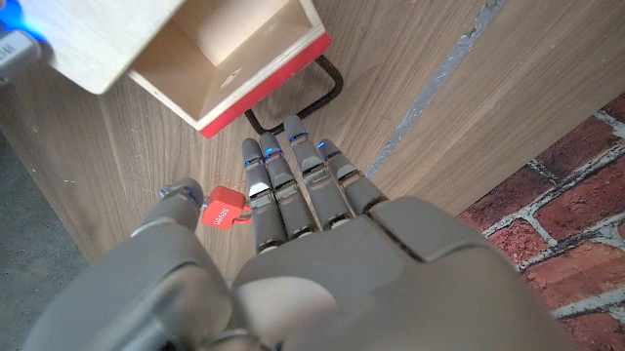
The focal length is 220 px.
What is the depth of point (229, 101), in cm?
16.3
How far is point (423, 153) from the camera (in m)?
0.34
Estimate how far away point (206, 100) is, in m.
0.18
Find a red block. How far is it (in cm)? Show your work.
Location: (225, 211)
Opposite edges: (222, 229), (235, 191)
Span in pixels = sqrt((235 - 222)^2 + (229 - 191)^2) = 40 px
True span: about 6.6 cm
Distance from the camera = focal length * true span / span in pixels = 220 * 6.6 / 40 = 36.3 cm
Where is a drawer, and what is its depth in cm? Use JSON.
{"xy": [227, 51], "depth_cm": 21.4}
